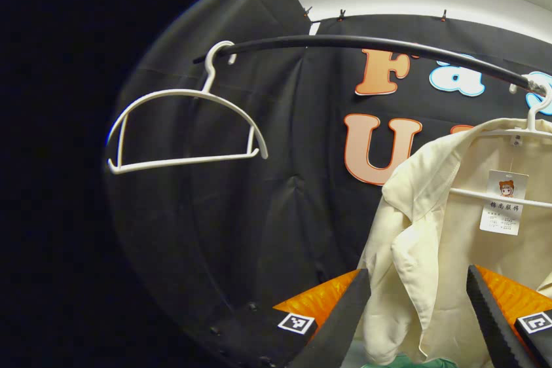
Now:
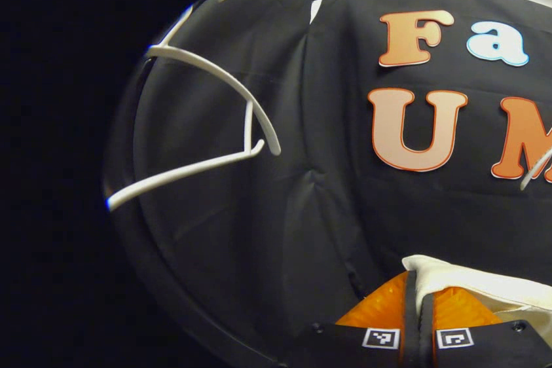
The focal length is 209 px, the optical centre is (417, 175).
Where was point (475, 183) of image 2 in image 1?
hidden
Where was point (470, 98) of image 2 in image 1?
[424, 125]
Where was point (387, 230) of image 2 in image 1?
[351, 233]
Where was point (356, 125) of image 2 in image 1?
[334, 142]
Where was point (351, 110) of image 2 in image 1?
[332, 129]
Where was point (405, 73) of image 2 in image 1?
[376, 101]
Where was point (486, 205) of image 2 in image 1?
hidden
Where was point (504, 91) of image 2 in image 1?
[456, 119]
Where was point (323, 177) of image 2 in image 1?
[303, 183]
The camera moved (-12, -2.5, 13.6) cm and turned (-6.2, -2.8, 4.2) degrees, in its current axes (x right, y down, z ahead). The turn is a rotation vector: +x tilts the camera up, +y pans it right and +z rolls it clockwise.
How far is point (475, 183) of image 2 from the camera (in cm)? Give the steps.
Match in image 1: hidden, so can't triangulate
Depth ≈ 68.0 cm
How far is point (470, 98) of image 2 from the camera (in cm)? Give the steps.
Match in image 1: (424, 125)
Lens distortion: too large to triangulate
Depth ≈ 61.0 cm
